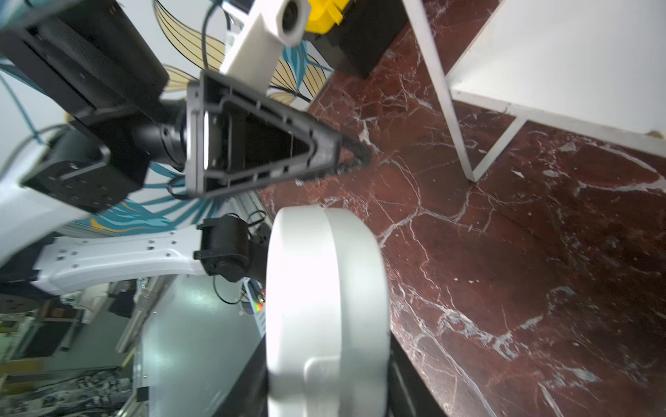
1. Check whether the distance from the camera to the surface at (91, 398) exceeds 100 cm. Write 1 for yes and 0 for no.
1
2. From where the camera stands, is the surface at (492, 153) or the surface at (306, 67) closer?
the surface at (492, 153)
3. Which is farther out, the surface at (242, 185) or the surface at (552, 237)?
the surface at (552, 237)
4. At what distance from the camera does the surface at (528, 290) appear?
23.7 cm
